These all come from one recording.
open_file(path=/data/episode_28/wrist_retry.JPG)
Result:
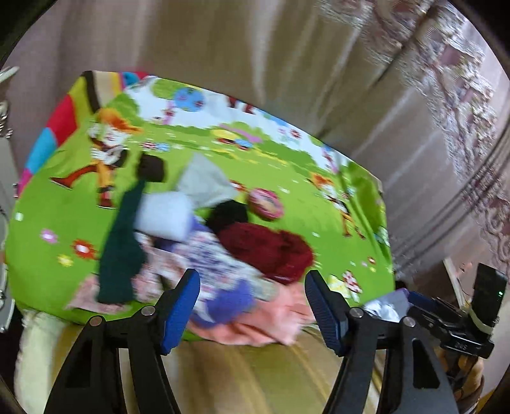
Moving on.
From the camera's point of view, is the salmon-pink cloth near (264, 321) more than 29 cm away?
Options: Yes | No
No

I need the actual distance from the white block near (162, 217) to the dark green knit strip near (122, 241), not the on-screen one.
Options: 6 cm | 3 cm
6 cm

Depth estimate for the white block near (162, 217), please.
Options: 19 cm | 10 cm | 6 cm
19 cm

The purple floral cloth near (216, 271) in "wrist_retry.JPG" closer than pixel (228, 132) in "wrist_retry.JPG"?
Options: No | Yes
Yes

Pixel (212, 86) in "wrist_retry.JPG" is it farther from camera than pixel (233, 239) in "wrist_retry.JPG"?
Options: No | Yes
Yes

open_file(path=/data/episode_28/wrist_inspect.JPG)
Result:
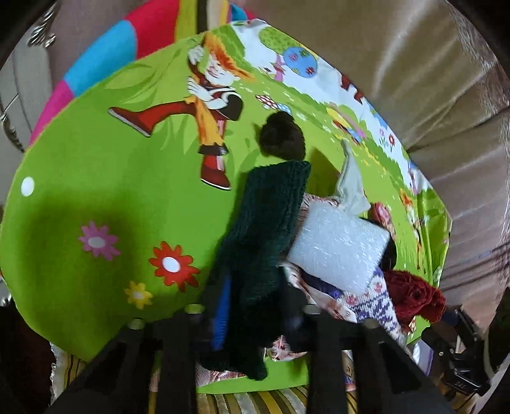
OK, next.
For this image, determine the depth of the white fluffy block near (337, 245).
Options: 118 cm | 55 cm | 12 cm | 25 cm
12 cm

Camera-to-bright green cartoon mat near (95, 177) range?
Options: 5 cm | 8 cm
8 cm

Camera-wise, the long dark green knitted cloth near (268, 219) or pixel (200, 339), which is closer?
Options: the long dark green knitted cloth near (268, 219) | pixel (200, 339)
pixel (200, 339)

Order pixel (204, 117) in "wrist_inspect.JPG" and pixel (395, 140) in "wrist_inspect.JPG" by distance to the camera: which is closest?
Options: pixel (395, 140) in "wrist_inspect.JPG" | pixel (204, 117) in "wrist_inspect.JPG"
pixel (204, 117) in "wrist_inspect.JPG"

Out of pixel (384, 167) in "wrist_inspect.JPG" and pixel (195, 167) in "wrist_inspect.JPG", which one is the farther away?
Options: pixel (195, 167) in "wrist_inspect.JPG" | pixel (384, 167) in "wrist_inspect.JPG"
pixel (384, 167) in "wrist_inspect.JPG"

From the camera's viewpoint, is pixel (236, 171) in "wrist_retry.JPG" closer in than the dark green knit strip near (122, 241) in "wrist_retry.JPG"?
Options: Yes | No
No

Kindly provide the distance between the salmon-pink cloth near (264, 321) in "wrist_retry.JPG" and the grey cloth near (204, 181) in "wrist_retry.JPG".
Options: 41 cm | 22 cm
22 cm

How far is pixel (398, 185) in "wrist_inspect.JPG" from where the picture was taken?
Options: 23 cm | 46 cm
46 cm

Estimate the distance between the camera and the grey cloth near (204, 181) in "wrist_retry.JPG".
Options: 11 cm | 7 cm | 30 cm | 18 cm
30 cm

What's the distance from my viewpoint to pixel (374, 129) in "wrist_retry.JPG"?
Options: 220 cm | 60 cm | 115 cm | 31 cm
60 cm

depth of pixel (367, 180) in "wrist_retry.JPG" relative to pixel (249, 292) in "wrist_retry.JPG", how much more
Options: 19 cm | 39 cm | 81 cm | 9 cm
39 cm

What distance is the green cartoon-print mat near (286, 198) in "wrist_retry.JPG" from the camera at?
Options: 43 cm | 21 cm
43 cm

